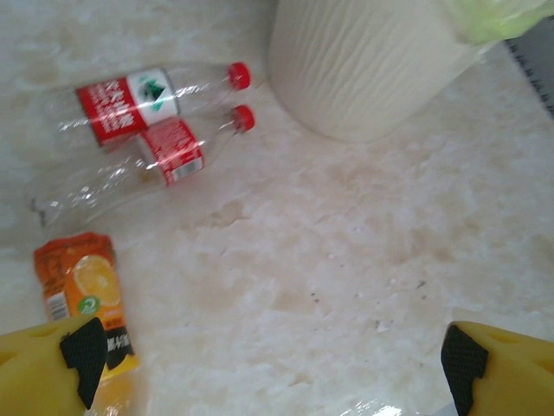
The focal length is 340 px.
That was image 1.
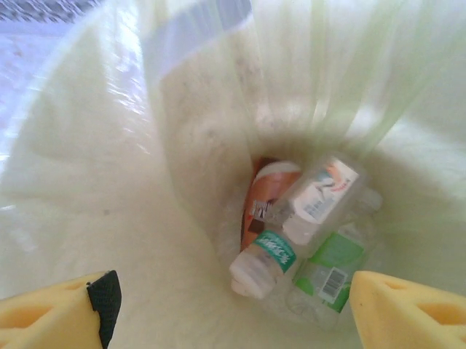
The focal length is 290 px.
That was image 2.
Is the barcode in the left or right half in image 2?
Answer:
right
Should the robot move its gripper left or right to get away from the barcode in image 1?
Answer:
right
